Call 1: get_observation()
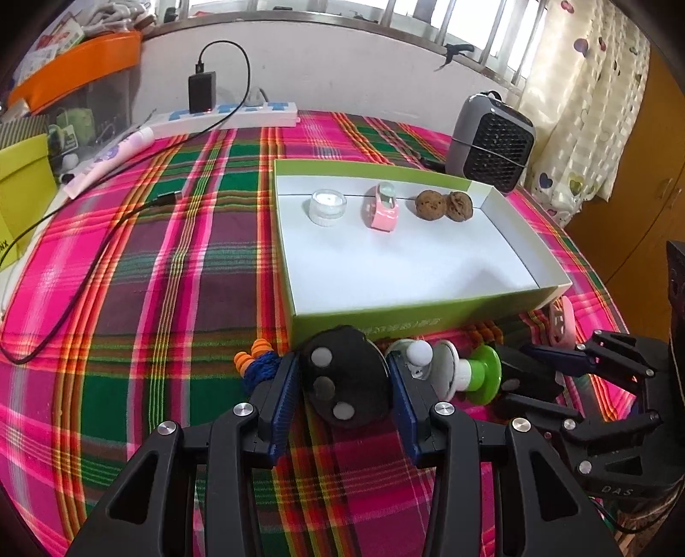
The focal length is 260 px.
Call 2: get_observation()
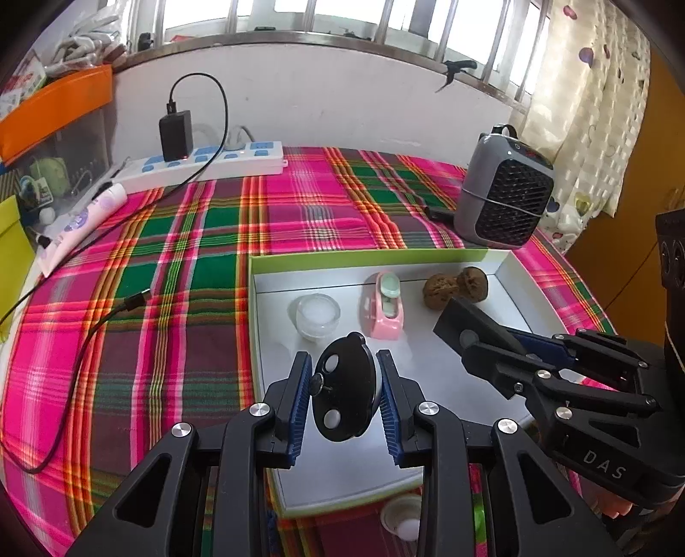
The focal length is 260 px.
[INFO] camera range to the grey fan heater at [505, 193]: 22.2 cm
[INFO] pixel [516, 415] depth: 14.7 cm
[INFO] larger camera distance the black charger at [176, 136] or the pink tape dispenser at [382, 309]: The black charger
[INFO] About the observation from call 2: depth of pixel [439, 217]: 29.7 cm
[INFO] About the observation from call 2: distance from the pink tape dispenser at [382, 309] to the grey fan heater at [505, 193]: 19.1 cm
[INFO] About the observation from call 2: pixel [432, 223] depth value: 29.4 cm
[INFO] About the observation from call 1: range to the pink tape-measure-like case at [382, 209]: 19.3 cm
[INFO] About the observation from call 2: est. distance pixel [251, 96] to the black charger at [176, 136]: 19.4 cm
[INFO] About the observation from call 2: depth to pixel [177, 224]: 22.5 cm
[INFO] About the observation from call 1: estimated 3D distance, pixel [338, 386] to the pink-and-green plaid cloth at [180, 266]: 12.7 cm
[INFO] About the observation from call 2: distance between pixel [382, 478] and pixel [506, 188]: 27.3 cm
